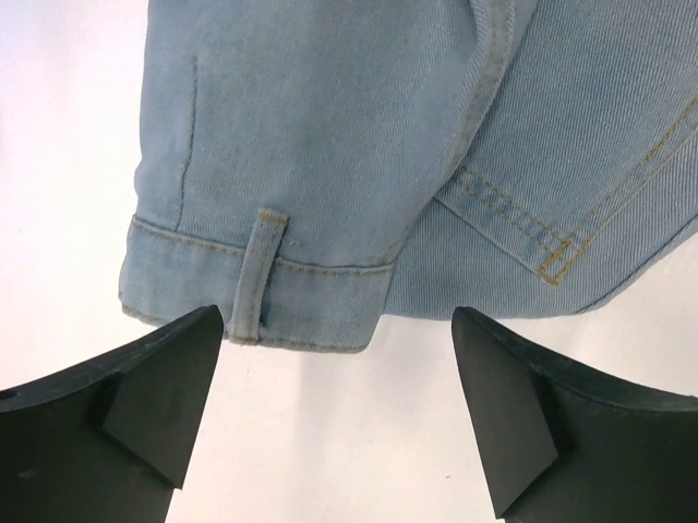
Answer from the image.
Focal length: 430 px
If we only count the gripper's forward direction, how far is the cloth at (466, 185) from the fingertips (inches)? 2.2 in along the approach axis.
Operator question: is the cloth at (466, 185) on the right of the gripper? yes
